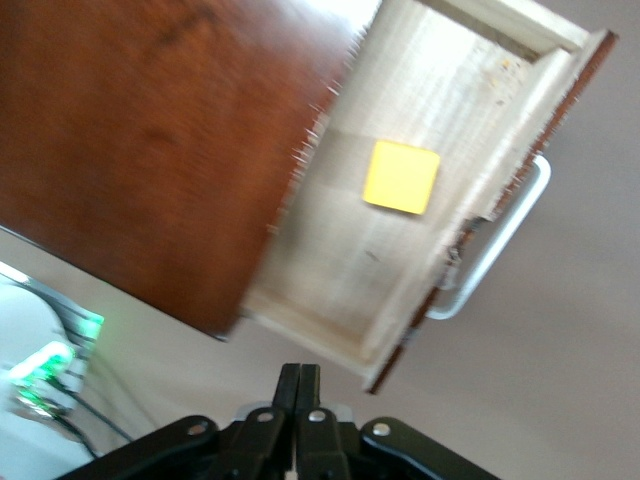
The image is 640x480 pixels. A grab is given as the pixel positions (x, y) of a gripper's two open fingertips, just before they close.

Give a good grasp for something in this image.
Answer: [[355, 163], [437, 182]]

